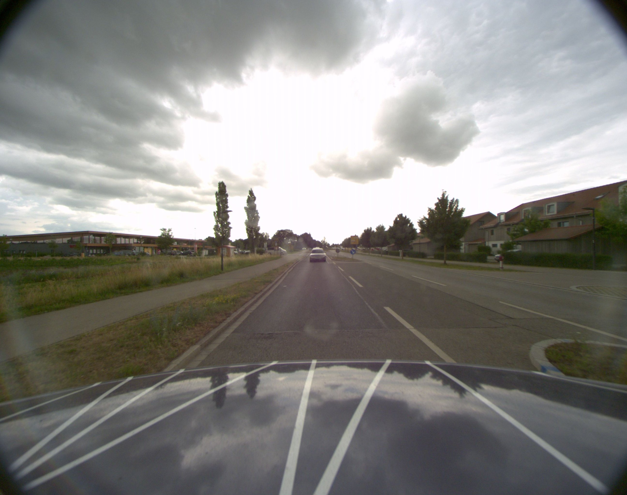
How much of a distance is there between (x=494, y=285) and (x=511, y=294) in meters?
1.98

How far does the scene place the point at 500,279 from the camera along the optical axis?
11.5 m

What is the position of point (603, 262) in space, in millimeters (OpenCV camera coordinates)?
(18814, 788, 14349)

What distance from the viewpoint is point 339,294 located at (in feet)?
26.2

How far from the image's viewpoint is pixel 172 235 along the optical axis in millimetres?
52687

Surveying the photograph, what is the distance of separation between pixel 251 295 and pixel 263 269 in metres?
10.3

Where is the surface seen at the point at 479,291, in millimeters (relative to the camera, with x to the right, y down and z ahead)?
(6058, 1522, 8081)

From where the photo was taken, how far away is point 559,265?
17016 mm

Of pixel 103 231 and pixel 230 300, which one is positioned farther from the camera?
pixel 103 231

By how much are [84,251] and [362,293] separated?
96352 millimetres

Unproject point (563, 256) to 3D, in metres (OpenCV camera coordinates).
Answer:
(18.83, 0.45, 16.71)

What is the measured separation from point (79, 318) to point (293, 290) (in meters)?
5.95

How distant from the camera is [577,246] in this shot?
1784 cm

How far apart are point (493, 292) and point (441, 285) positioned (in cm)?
175

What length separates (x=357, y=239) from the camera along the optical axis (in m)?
71.1

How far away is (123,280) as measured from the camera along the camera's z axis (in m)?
8.18

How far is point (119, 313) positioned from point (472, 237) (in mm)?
63135

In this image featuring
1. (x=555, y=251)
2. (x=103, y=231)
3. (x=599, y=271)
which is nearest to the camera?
(x=599, y=271)

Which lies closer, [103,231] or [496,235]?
[496,235]

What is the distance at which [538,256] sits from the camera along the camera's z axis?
18334mm

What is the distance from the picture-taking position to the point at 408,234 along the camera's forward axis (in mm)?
32303

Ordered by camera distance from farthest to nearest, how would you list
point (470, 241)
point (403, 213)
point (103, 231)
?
point (103, 231) > point (470, 241) > point (403, 213)

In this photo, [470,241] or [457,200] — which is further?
[470,241]
